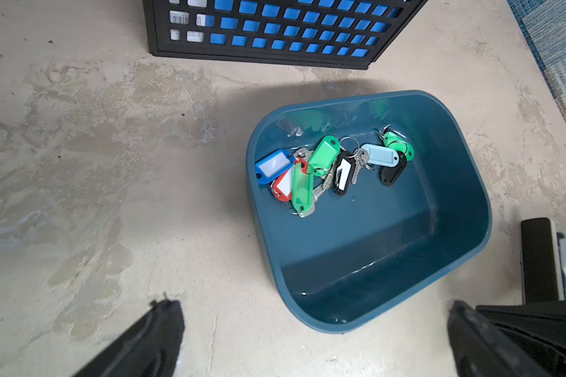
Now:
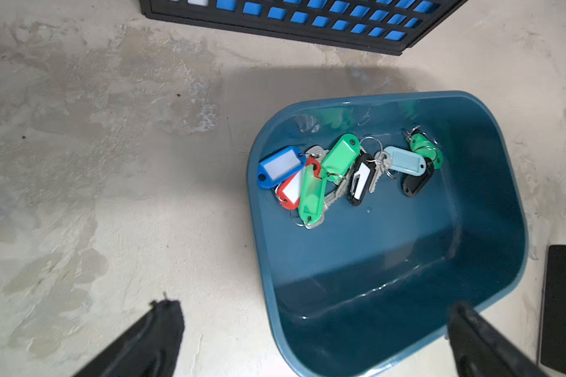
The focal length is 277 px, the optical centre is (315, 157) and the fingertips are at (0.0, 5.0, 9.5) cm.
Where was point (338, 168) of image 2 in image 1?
[323, 165]
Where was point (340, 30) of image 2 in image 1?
[313, 52]
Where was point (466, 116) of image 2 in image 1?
[426, 112]
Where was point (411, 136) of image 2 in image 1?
[383, 134]
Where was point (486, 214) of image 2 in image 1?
[456, 197]
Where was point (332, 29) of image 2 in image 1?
[306, 52]
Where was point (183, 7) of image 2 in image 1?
[183, 44]
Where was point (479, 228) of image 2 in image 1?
[452, 209]
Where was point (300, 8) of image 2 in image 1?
[278, 37]
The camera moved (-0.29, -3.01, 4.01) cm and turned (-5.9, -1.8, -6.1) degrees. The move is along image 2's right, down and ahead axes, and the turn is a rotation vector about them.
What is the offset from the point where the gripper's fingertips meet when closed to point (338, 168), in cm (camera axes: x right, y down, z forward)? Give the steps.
Same point in image 1: (323, 165)
Lens distortion: small
Without the rotation = (323, 165) rotated by (5.9, 1.8, 6.1) degrees = (332, 138)
Parallax in y = 138 − 168 = -30 px
Pixels from centre = 138 − 157 = -19 px
Depth = (focal length × move down − pixels from centre × move ahead) ÷ parallax = (277 × (-3.01) − (-19) × 4.01) ÷ (-30) = (-833.77 − (-76.19)) ÷ (-30) = -757.58 ÷ (-30) = 25.3 cm
Right of the camera = (x − centre x) × depth ÷ focal length = (338 − 315) × 25.3 ÷ 277 = 2.1 cm
Down from the camera = (y − centre y) × depth ÷ focal length = (168 − 157) × 25.3 ÷ 277 = 1.0 cm
From the fingertips = (right, down, depth) − fingertips = (2.1, 1.0, 25.3) − (0.0, 5.0, 9.5) = (2.1, -4.0, 15.8) cm
Is that point where the fingertips would close? no
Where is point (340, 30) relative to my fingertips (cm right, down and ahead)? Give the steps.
Same point in image 1: (313, 52)
Lens distortion: small
Without the rotation = (313, 52) rotated by (5.9, 1.8, 6.1) degrees = (335, 19)
Parallax in y = 19 − 30 = -11 px
Pixels from centre = 19 − 157 = -138 px
Depth = (focal length × move down − pixels from centre × move ahead) ÷ parallax = (277 × (-3.01) − (-138) × 4.01) ÷ (-11) = (-833.77 − (-553.38)) ÷ (-11) = -280.39 ÷ (-11) = 25.5 cm
Right of the camera ≈ 2.3 cm
Down from the camera ≈ -11.0 cm
From the fingertips = (right, down, depth) − fingertips = (2.3, -11.0, 25.5) − (0.0, 5.0, 9.5) = (2.3, -16.0, 16.0) cm
Is that point where the fingertips would close? no
